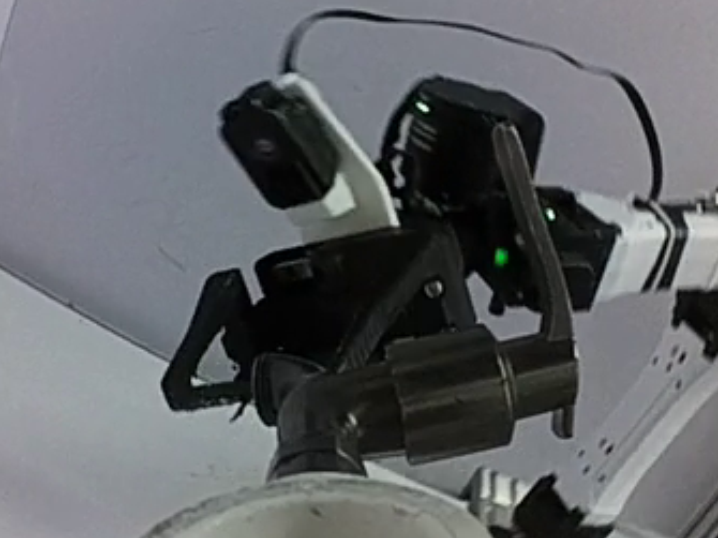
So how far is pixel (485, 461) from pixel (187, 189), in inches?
19.0 in
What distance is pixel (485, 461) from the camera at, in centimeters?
86.9 cm
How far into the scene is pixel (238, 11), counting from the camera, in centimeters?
73.2 cm
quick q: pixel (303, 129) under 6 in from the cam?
No
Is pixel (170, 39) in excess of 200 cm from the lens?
No
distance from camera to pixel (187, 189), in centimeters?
81.0 cm
